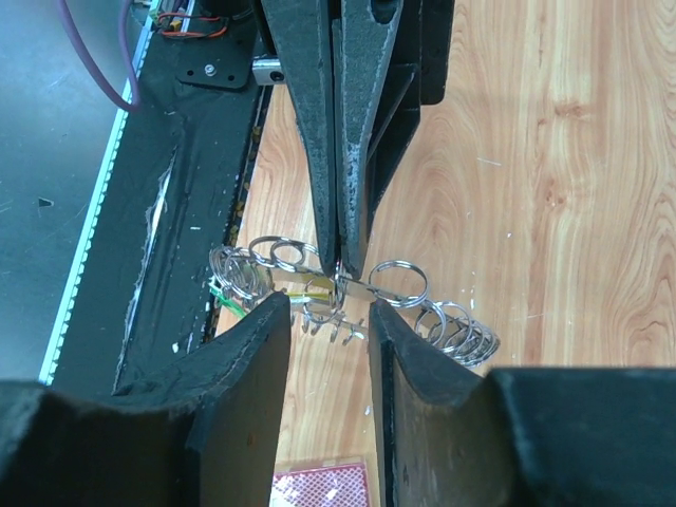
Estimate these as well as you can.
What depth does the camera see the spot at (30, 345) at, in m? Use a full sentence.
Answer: From the viewpoint of this photo, the spot at (30, 345) is 0.389 m away.
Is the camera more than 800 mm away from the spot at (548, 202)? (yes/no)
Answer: No.
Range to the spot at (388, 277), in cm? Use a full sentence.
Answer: In this image, the depth of the spot at (388, 277) is roughly 39.4 cm.
